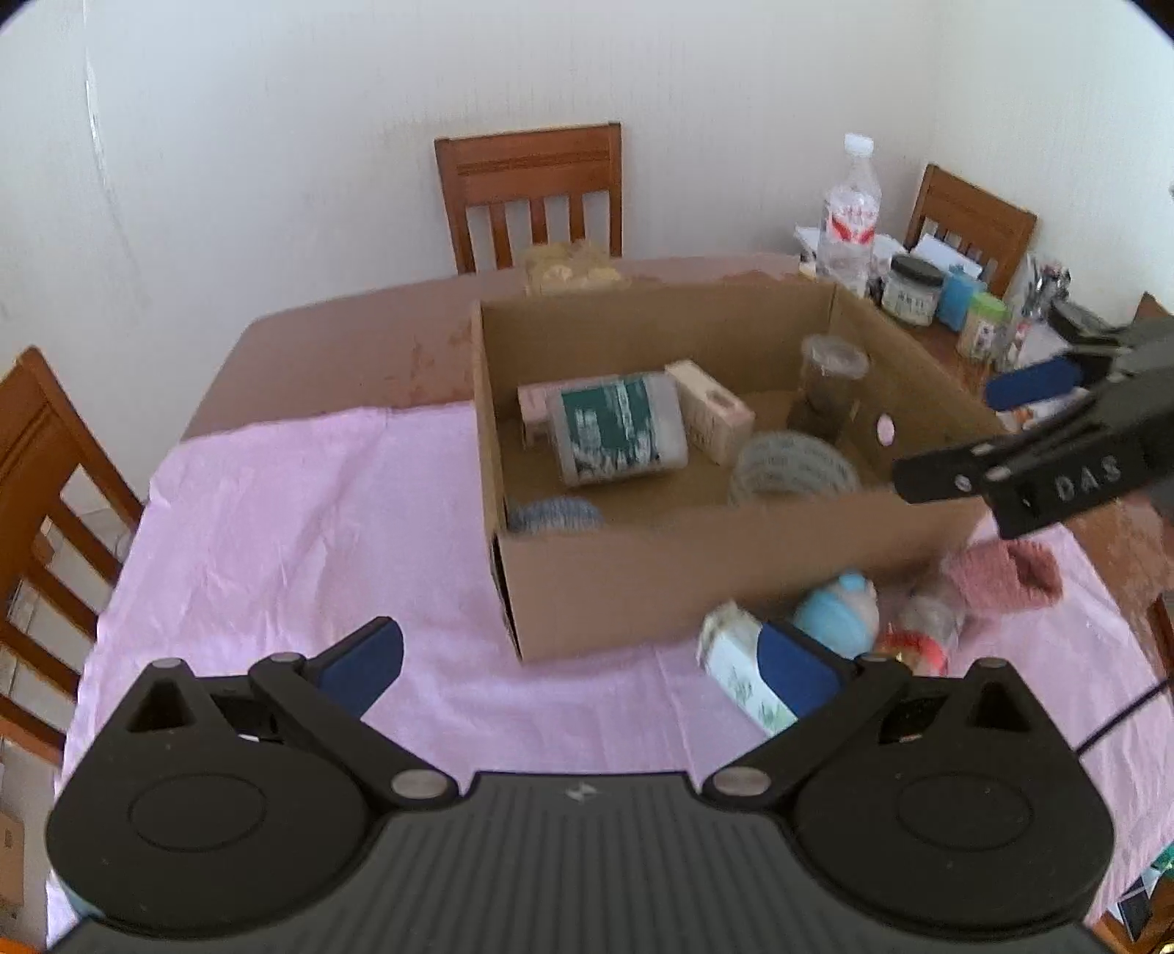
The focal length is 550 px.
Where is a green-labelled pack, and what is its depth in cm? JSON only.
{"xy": [617, 430], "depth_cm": 33.7}
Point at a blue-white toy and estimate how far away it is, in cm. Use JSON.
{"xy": [841, 613], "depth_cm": 24.0}
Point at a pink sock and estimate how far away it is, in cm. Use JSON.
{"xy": [1006, 573], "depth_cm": 21.4}
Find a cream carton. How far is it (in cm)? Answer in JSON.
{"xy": [716, 412], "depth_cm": 35.8}
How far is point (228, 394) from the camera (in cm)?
47.6
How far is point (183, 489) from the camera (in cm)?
36.7
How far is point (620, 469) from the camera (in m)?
0.339
